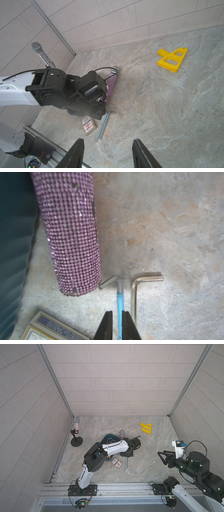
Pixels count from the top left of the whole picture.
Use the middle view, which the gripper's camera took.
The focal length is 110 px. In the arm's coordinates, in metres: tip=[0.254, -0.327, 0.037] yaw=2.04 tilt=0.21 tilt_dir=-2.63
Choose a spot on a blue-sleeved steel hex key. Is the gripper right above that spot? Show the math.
Blue-sleeved steel hex key: at (120, 303)
Spot straight below the gripper: (119, 295)
Offset right in the picture ~ 0.001 m
Offset up in the picture ~ -0.009 m
Picture right, in the arm's axes = (cos(yaw), sin(yaw)) = (cos(2.04), sin(2.04)) = (-0.452, 0.892)
Picture up, in the arm's axes = (-sin(yaw), cos(yaw)) = (-0.892, -0.452)
Move = offset right * picture right + offset up * picture up = 0.001 * (-0.452, 0.892) + (-0.009) * (-0.892, -0.452) = (0.008, 0.005) m
Target = tip + move = (0.254, -0.327) + (0.008, 0.005) = (0.262, -0.322) m
Distance to move = sqrt(0.008**2 + 0.005**2) = 0.009 m
Lined up (within 0.02 m)? 0.009 < 0.02, so yes
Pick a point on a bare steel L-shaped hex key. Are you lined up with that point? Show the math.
Bare steel L-shaped hex key: at (133, 297)
Spot straight below the gripper: (119, 295)
Offset right in the picture ~ 0.016 m
Offset up in the picture ~ -0.005 m
Picture right, in the arm's axes = (cos(yaw), sin(yaw)) = (cos(2.04), sin(2.04)) = (-0.452, 0.892)
Picture up, in the arm's axes = (-sin(yaw), cos(yaw)) = (-0.892, -0.452)
Move = offset right * picture right + offset up * picture up = 0.016 * (-0.452, 0.892) + (-0.005) * (-0.892, -0.452) = (-0.003, 0.017) m
Target = tip + move = (0.254, -0.327) + (-0.003, 0.017) = (0.251, -0.310) m
Distance to move = sqrt((-0.003)**2 + 0.017**2) = 0.017 m
Lined up (within 0.02 m)? 0.017 < 0.02, so yes
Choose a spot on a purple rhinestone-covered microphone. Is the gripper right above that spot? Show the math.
Purple rhinestone-covered microphone: at (70, 225)
Spot straight below the gripper: (119, 295)
Offset right in the picture ~ -0.031 m
Offset up in the picture ~ 0.069 m
Picture right, in the arm's axes = (cos(yaw), sin(yaw)) = (cos(2.04), sin(2.04)) = (-0.452, 0.892)
Picture up, in the arm's axes = (-sin(yaw), cos(yaw)) = (-0.892, -0.452)
Move = offset right * picture right + offset up * picture up = -0.031 * (-0.452, 0.892) + 0.069 * (-0.892, -0.452) = (-0.048, -0.059) m
Target = tip + move = (0.254, -0.327) + (-0.048, -0.059) = (0.206, -0.386) m
Distance to move = sqrt((-0.048)**2 + (-0.059)**2) = 0.076 m
Lined up (within 0.02 m)? 0.076 >= 0.02, so no
